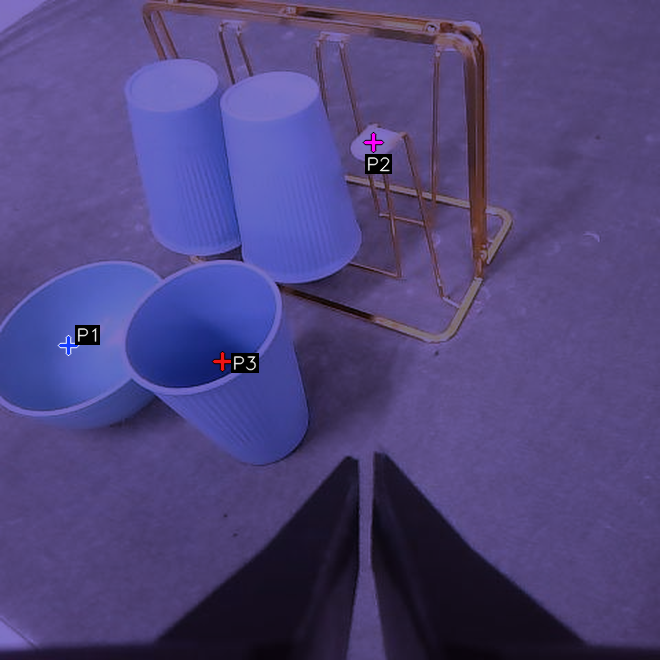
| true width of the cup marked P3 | 7.9 centimetres |
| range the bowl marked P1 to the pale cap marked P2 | 26.5 centimetres |
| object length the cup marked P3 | 11.3 centimetres |
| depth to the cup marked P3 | 37.3 centimetres |
